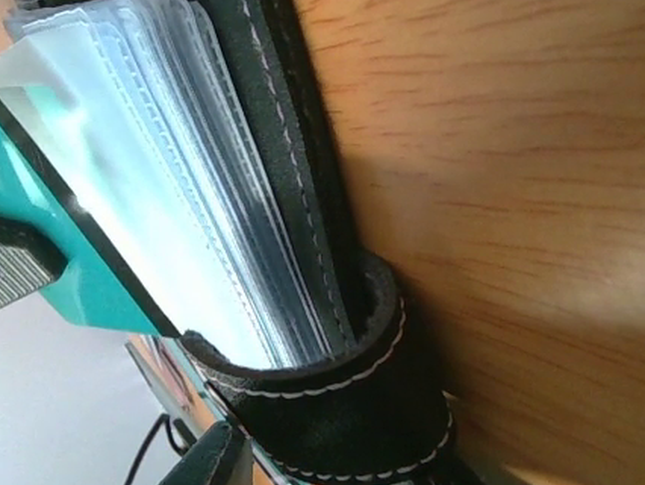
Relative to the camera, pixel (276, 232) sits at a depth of 81 mm.
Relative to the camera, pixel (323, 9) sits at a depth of 60 mm.
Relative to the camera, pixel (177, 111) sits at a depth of 78 mm.
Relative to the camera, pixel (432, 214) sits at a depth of 63 mm.
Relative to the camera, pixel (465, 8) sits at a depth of 45 mm.
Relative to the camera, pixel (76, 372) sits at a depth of 794 mm.
